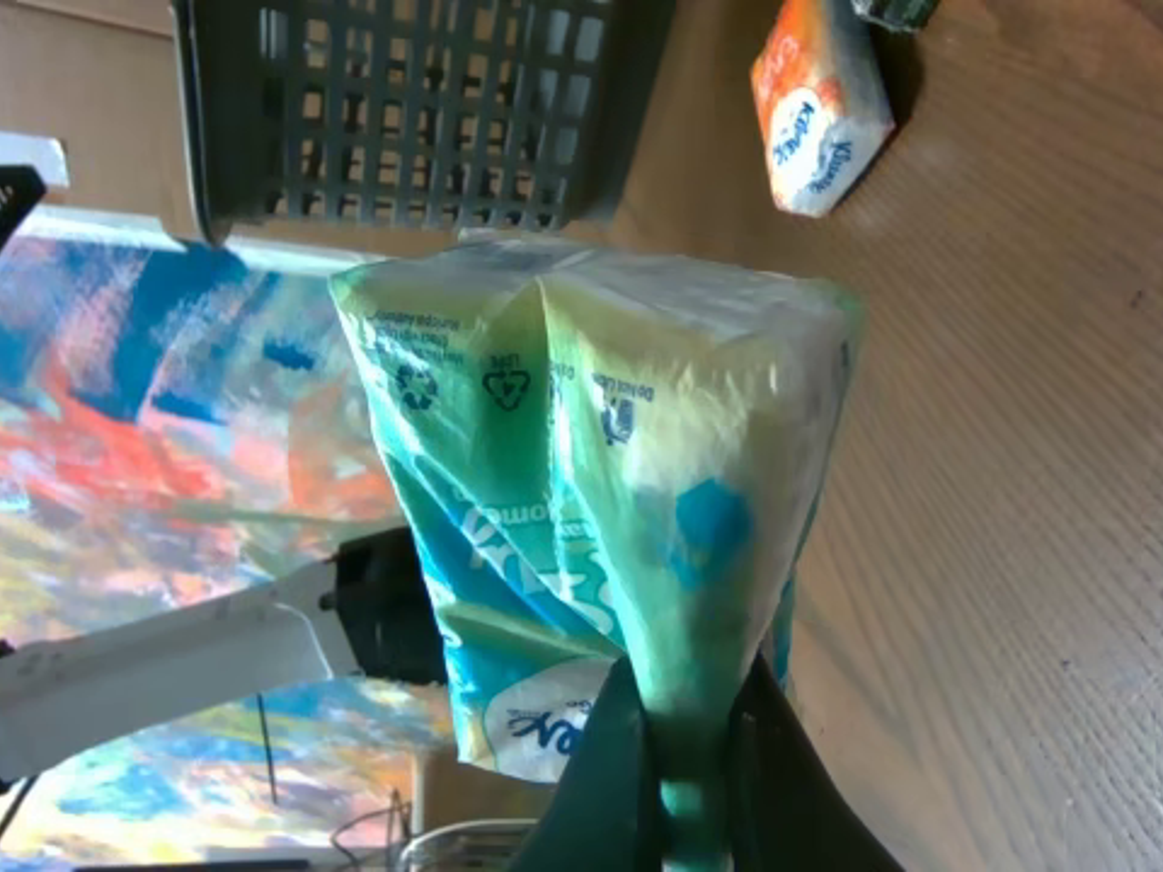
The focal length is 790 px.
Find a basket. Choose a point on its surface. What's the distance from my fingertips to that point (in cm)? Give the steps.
Where the fingertips would meet: at (667, 720), depth ≈ 9.5 cm
Basket: at (398, 112), depth ≈ 50.4 cm
Ahead = object depth - fingertip depth = 50.4 - 9.5 = 40.9 cm
Right of the fingertips ≈ -17.4 cm
Down from the fingertips ≈ -24.1 cm
Straight-line distance = √(ahead² + right² + down²) = √(40.9² + (-17.4)² + (-24.1)²) = 50.6 cm
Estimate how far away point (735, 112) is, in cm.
40.6
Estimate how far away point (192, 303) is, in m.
0.925
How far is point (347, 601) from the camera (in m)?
0.465
